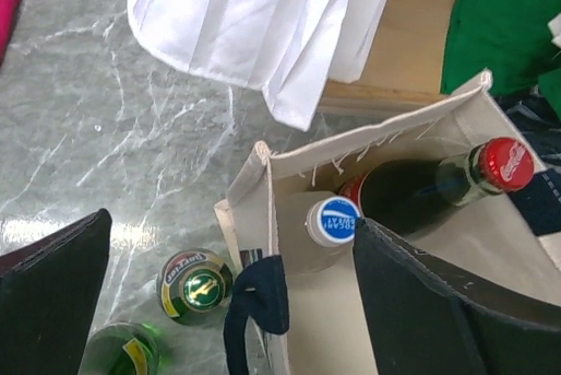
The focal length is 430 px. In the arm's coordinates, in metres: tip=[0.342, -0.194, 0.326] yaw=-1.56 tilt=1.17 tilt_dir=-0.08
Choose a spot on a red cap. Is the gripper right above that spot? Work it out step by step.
Red cap: at (505, 163)
Going straight down, the gripper lands at: (191, 262)
Gap right in the image ≈ 0.139 m
Gap up in the image ≈ 0.040 m
Image right, in the arm's axes = (cos(yaw), sin(yaw)) = (cos(-1.56), sin(-1.56)) = (0.011, -1.000)
Image up, in the arm's axes = (-sin(yaw), cos(yaw)) = (1.000, 0.011)
Move = gap right × image right + gap up × image up = 0.139 × (0.011, -1.000) + 0.040 × (1.000, 0.011) = (0.042, -0.139) m
New position = tip + move = (0.342, -0.194) + (0.042, -0.139) = (0.384, -0.333) m
Distance to move = √(0.042² + (-0.139)²) = 0.145 m
Lined up (within 0.02 m)? 0.145 ≥ 0.02, so no
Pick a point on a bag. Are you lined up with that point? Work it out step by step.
Bag: at (520, 248)
Going straight down, the gripper lands at: (191, 262)
Gap right in the image ≈ 0.206 m
Gap up in the image ≈ 0.008 m
Image right, in the arm's axes = (cos(yaw), sin(yaw)) = (cos(-1.56), sin(-1.56)) = (0.011, -1.000)
Image up, in the arm's axes = (-sin(yaw), cos(yaw)) = (1.000, 0.011)
Move = gap right × image right + gap up × image up = 0.206 × (0.011, -1.000) + 0.008 × (1.000, 0.011) = (0.010, -0.206) m
New position = tip + move = (0.342, -0.194) + (0.010, -0.206) = (0.352, -0.400) m
Distance to move = √(0.010² + (-0.206)²) = 0.206 m
Lined up (within 0.02 m)? 0.206 ≥ 0.02, so no
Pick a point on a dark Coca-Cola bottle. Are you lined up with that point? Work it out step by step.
Dark Coca-Cola bottle: at (406, 194)
Going straight down, the gripper lands at: (191, 262)
Gap right in the image ≈ 0.128 m
Gap up in the image ≈ 0.040 m
Image right, in the arm's axes = (cos(yaw), sin(yaw)) = (cos(-1.56), sin(-1.56)) = (0.011, -1.000)
Image up, in the arm's axes = (-sin(yaw), cos(yaw)) = (1.000, 0.011)
Move = gap right × image right + gap up × image up = 0.128 × (0.011, -1.000) + 0.040 × (1.000, 0.011) = (0.041, -0.128) m
New position = tip + move = (0.342, -0.194) + (0.041, -0.128) = (0.383, -0.322) m
Distance to move = √(0.041² + (-0.128)²) = 0.134 m
Lined up (within 0.02 m)? 0.134 ≥ 0.02, so no
